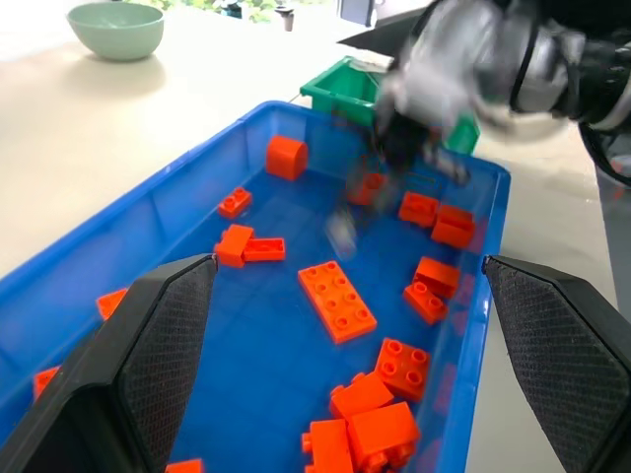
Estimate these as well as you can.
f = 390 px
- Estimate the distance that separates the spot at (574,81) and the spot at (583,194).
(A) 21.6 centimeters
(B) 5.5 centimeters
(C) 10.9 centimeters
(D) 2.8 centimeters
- (A)
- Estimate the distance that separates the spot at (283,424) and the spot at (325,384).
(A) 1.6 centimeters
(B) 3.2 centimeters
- (B)
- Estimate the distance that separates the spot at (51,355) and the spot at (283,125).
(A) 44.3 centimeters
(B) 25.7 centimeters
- (B)
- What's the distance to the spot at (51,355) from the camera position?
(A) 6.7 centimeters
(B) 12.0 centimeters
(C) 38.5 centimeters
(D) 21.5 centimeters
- (D)
